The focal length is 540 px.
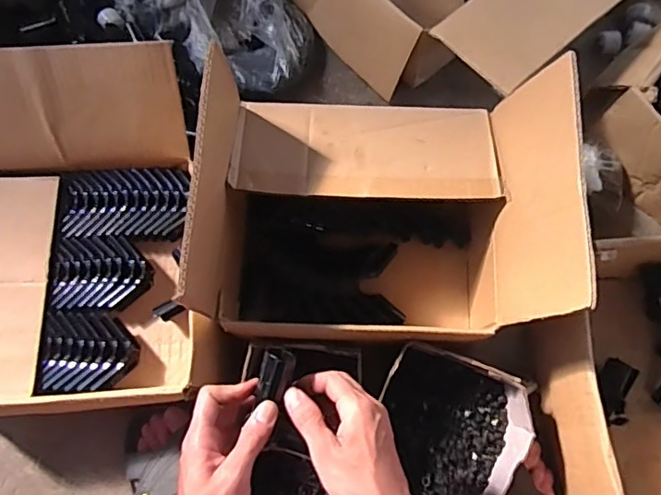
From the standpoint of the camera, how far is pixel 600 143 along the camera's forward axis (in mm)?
740

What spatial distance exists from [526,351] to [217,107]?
1.622 feet

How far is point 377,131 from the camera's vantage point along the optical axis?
65.4 cm

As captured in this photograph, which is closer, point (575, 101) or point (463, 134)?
point (575, 101)

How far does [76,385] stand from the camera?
2.038 ft

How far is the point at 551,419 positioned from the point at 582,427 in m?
0.078

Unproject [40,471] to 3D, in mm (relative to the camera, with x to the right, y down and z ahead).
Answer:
(-365, 282, 694)

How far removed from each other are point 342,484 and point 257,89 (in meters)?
0.581

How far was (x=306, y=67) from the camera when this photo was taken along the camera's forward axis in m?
0.817

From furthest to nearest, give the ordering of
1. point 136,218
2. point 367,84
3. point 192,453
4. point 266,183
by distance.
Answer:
point 367,84
point 136,218
point 266,183
point 192,453

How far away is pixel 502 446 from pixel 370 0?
596 millimetres

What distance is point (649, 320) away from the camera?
2.325 ft

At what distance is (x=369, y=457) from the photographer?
1.380ft

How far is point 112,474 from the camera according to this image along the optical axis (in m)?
0.686

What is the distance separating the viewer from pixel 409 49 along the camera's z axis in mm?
716

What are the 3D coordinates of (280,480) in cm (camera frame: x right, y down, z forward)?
(-6.0, 28.0, 65.8)

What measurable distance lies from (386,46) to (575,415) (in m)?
0.519

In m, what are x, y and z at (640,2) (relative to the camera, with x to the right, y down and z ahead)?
(0.478, -0.379, 0.826)

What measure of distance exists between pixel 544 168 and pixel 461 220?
0.620 ft

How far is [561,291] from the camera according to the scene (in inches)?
20.08

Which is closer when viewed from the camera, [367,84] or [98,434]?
[98,434]

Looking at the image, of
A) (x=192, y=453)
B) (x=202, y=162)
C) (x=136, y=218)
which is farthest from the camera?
(x=136, y=218)

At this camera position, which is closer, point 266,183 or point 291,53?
point 266,183
